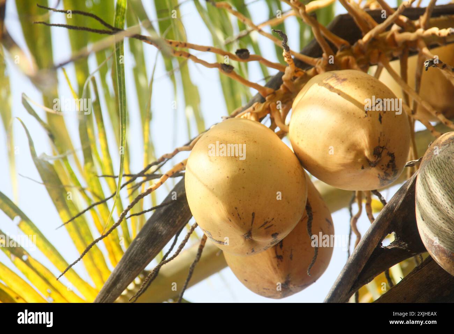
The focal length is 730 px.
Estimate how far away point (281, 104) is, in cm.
129.0
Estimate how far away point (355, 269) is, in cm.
107.8
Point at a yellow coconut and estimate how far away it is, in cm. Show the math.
Location: (244, 186)
Opposite edges: (225, 121), (262, 250)
Span in pixels = √((262 - 225)² + (250 - 121)²) = 134 px
True span ≈ 20.0 cm
Distance = focal length · true span / span in pixels = 730 · 20.0 / 134 = 109.0 cm
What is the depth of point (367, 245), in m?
1.078
